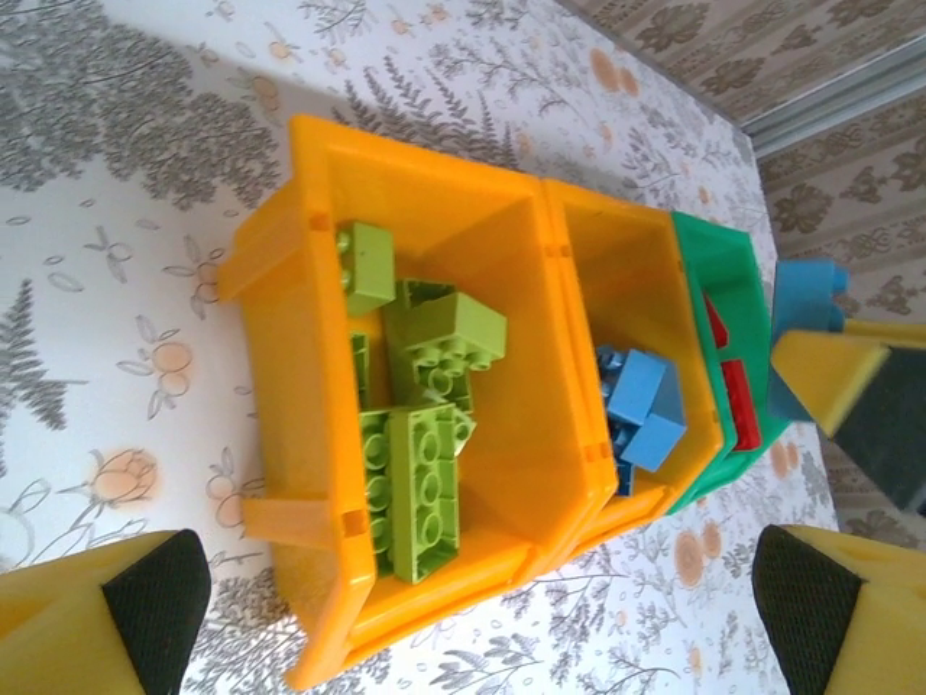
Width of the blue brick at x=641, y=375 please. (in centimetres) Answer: About 2.0 centimetres, judging by the image.
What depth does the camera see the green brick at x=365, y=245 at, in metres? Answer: 0.234 metres, roughly.
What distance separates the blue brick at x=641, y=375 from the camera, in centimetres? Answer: 26.4 centimetres.
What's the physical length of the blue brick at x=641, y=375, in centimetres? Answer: I'd say 3.4 centimetres.
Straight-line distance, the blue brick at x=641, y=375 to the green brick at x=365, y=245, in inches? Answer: Best guess: 5.5 inches.
